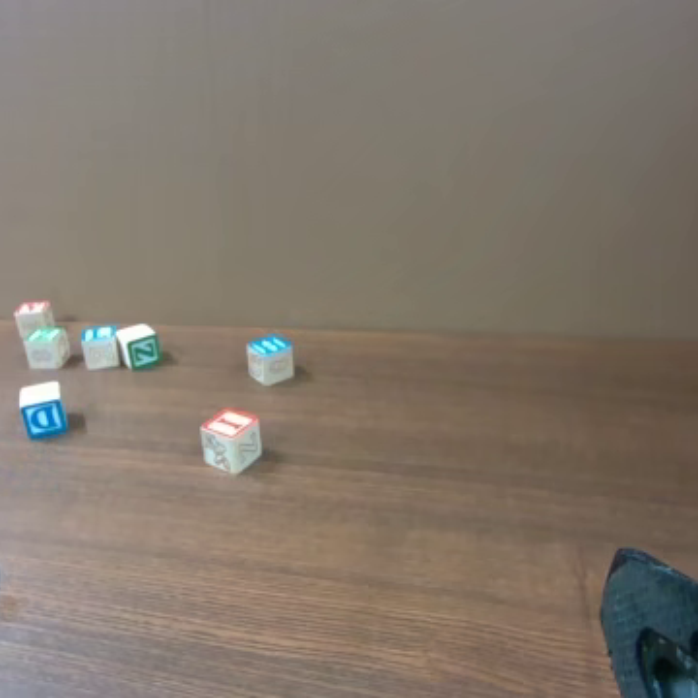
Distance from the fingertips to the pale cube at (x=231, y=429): 33.6 centimetres.
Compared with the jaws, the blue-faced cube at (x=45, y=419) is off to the left.
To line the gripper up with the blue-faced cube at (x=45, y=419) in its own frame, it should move 19.9 centimetres to the left and 18.0 centimetres down.
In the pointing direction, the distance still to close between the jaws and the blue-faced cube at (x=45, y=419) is 34.3 centimetres.
